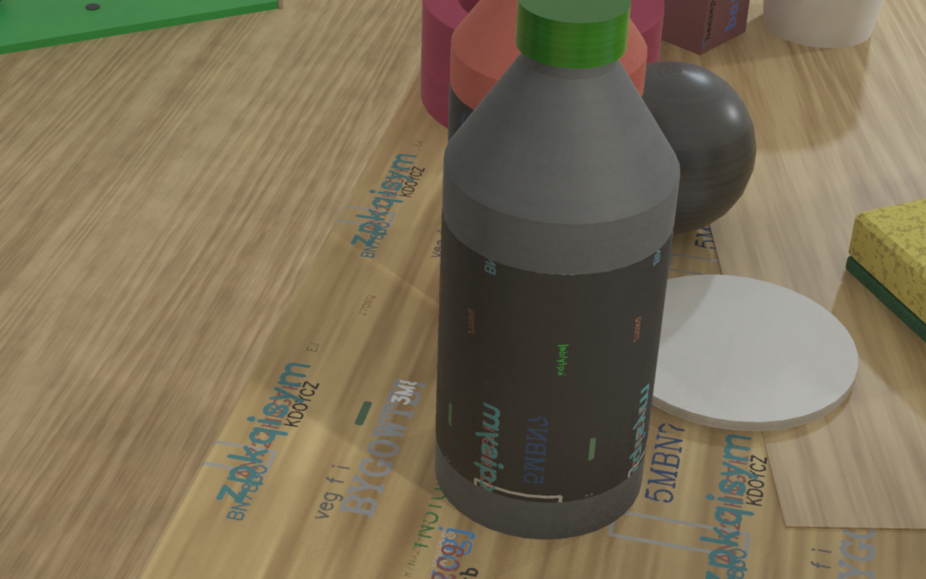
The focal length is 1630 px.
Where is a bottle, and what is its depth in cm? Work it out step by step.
Position in the image: (553, 281)
Endpoints: (440, 264), (667, 273)
Size in pixels = sqrt((667 - 440)^2 + (273 - 264)^2) = 227 px
Real size ≈ 6.5 cm
Distance = focal length * real size / size in pixels = 1630 * 6.5 / 227 = 46.7 cm
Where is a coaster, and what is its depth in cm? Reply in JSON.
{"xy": [749, 354], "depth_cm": 56.7}
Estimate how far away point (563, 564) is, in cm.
48.5
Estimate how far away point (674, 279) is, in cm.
60.5
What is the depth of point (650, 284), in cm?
45.5
